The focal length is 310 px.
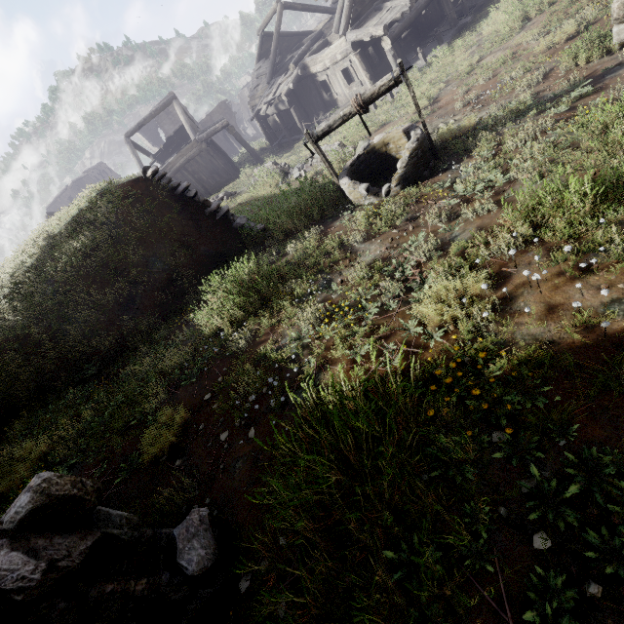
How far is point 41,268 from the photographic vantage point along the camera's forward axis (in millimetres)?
6805

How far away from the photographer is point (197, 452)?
3.58 metres

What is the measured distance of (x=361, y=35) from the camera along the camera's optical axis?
15.7 metres

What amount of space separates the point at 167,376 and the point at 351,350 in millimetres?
3219

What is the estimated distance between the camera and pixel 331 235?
6.46 metres

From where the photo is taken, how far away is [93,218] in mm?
6977

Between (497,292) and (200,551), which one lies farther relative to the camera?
(497,292)

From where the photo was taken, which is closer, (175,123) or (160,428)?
(160,428)

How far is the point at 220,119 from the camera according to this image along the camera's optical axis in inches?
899

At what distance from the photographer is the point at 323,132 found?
255 inches

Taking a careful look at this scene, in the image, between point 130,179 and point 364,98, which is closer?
point 364,98

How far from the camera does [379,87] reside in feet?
19.1

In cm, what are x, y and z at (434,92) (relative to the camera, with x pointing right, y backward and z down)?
(467, -1191, -839)

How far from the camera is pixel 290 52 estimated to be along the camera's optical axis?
28094mm

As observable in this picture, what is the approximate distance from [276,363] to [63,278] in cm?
564

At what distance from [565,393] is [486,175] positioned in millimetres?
4145

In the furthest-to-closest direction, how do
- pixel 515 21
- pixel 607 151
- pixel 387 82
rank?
pixel 515 21 → pixel 387 82 → pixel 607 151

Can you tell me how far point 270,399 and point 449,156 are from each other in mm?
6291

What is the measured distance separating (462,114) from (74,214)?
999 cm

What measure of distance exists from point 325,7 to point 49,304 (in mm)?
30017

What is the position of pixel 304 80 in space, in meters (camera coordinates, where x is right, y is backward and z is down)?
(-0.49, -20.83, -15.46)

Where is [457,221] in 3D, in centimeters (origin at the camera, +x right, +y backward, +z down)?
(214, -458, -132)

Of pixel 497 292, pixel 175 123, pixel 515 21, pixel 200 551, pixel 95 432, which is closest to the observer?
pixel 200 551
